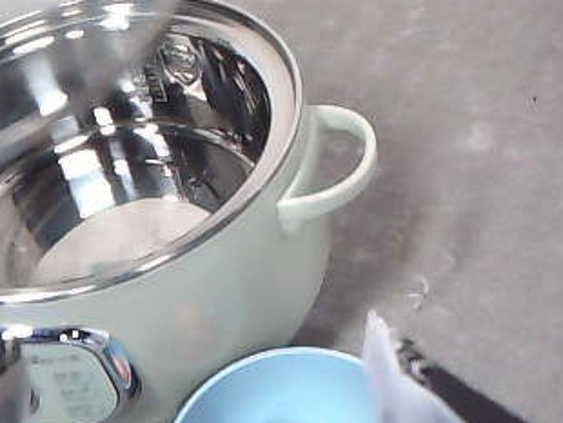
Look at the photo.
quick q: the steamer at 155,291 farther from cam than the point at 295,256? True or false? false
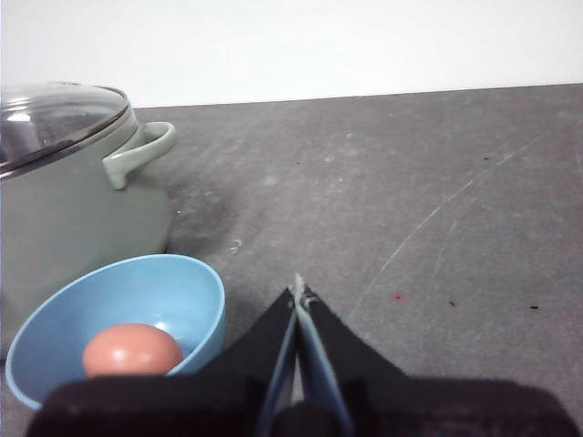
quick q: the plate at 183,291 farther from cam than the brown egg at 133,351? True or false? true
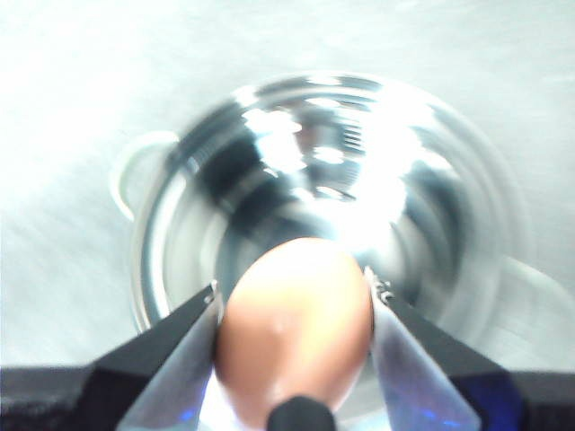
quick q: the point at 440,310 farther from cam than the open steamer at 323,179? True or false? false
